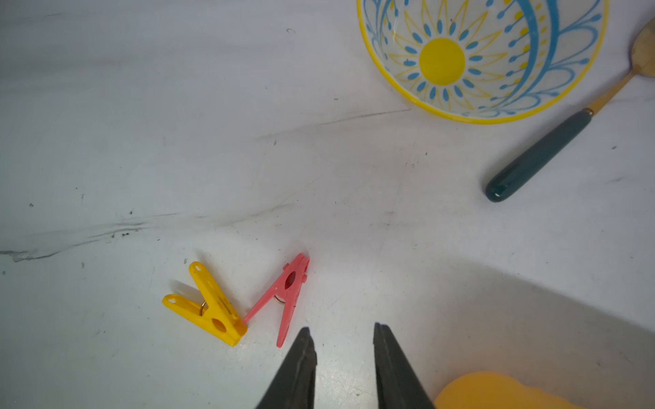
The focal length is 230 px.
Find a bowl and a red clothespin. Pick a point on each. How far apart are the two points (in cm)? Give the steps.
Bowl: at (483, 61), depth ≈ 15.6 cm
Red clothespin: at (285, 288), depth ≈ 14.4 cm
Difference in the image plane ≈ 19.3 cm
Depth difference = 15.6 - 14.4 = 1.2 cm
Total distance = √(difference in the image plane² + depth difference²) = √(19.3² + 1.2²) = 19.3 cm
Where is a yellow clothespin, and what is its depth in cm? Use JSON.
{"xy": [217, 318], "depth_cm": 14.5}
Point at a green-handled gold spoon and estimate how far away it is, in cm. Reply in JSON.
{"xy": [526, 165], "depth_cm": 15.1}
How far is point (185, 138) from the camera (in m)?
0.162
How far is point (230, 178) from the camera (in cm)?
16.0
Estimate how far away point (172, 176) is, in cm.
16.0
